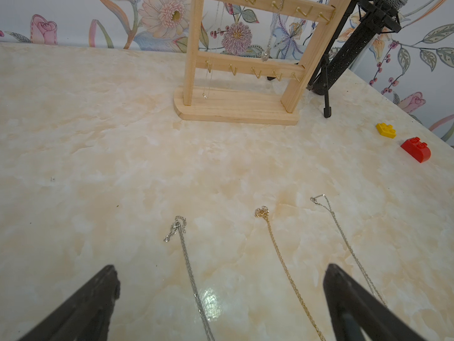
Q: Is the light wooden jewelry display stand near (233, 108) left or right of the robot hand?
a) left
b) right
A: b
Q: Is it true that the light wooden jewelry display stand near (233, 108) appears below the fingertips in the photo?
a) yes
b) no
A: b
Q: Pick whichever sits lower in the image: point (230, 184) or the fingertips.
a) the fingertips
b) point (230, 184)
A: a
